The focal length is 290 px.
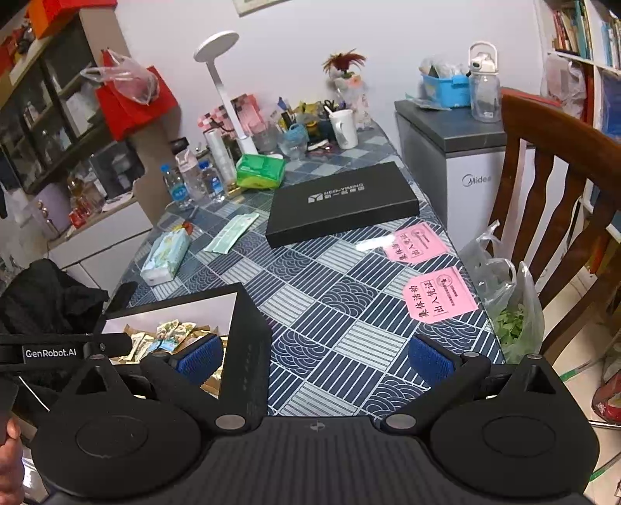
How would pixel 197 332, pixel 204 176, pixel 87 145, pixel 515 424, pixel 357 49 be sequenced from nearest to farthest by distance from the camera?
pixel 515 424
pixel 197 332
pixel 204 176
pixel 357 49
pixel 87 145

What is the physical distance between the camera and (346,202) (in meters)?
0.600

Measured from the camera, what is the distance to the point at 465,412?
2.17 inches

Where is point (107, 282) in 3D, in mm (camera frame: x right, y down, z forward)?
(-1134, 79, 1273)

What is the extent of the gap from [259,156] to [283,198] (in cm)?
24.1

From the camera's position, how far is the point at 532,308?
418 millimetres

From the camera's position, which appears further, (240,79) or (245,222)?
(240,79)

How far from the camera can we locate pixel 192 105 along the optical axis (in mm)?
1067

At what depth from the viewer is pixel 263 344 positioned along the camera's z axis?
404 mm

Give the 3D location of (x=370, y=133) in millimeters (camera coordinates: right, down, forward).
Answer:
(199, -498, 981)

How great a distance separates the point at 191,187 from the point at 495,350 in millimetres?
928

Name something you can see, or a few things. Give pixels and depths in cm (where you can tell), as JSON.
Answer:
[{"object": "box", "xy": [248, 350], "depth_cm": 35.0}, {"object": "wooden chair", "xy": [567, 202]}]

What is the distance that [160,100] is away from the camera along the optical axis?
2.995 ft

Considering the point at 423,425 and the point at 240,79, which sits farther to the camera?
the point at 240,79

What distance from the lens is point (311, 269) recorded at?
1.758 ft

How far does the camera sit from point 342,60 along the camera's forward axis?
865mm

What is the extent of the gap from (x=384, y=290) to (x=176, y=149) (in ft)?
3.258

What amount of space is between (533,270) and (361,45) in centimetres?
103.2
